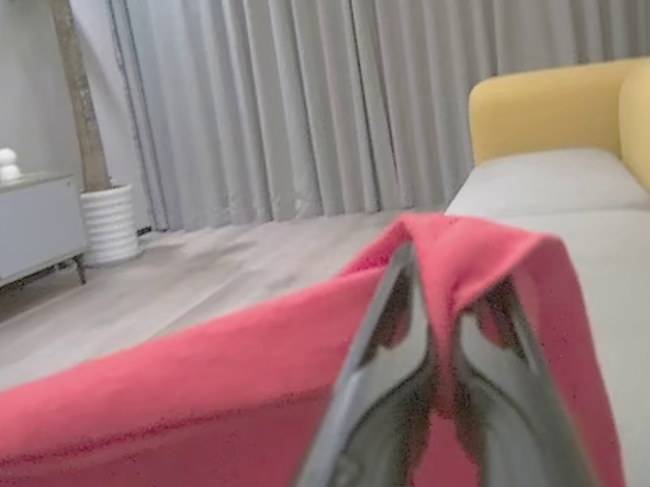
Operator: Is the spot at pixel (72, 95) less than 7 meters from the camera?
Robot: Yes.
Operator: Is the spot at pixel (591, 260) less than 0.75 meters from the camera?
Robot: No.
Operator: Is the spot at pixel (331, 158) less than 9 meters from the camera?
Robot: Yes.
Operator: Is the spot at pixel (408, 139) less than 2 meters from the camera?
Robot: No.
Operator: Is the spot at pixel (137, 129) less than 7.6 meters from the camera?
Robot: Yes.
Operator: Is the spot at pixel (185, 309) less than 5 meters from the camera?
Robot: Yes.
